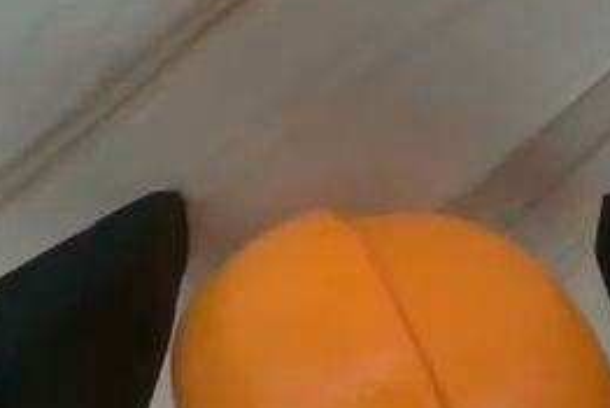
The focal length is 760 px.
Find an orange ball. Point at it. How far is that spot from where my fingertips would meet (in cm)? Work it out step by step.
Where the fingertips would meet: at (394, 235), depth ≈ 11.0 cm
Orange ball: at (394, 378), depth ≈ 7.7 cm
Forward = object depth - fingertip depth = 7.7 - 11.0 = -3.3 cm
Right of the fingertips ≈ -0.3 cm
Down from the fingertips ≈ 0.9 cm
Total distance = sqrt(forward^2 + right^2 + down^2) = sqrt((-3.3)^2 + (-0.3)^2 + 0.9^2) = 3.4 cm
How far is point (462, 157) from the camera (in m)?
0.11
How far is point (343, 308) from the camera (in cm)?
8.3
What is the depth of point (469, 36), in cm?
10.6
